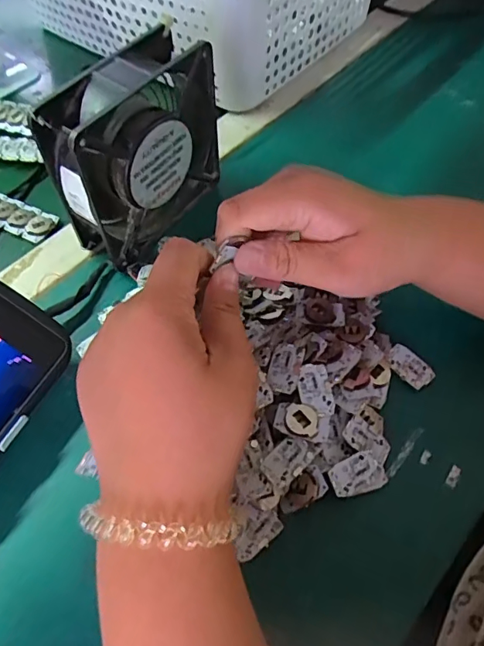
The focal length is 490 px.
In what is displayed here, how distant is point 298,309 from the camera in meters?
0.306

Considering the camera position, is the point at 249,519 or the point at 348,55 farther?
the point at 348,55

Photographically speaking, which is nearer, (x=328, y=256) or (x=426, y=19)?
(x=328, y=256)

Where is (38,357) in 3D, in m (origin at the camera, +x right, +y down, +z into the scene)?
(-0.120, 0.020, 0.287)

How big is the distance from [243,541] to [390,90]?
443 mm

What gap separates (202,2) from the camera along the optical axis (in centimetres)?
37.5

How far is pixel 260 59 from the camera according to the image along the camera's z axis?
0.427 meters

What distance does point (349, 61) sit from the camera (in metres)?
0.533

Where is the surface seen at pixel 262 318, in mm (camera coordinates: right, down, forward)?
(12, -3, 296)

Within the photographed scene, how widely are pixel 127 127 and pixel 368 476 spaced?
0.254 m

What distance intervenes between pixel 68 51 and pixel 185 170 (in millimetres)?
333

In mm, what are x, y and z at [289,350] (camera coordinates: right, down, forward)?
(28, 16, 285)

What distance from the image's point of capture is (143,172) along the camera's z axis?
318mm

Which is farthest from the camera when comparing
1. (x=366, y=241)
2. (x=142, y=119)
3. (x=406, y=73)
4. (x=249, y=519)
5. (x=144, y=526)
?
(x=406, y=73)

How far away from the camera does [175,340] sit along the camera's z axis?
18.9cm

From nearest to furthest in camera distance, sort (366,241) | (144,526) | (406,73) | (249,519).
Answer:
(144,526), (366,241), (249,519), (406,73)

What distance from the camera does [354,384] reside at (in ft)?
0.927

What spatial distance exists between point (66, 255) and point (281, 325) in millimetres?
180

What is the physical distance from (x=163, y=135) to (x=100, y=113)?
48 millimetres

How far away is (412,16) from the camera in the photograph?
544 mm

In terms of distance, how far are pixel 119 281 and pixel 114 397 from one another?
16.6 cm

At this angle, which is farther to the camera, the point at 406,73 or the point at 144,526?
the point at 406,73

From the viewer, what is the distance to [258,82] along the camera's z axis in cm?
44.1
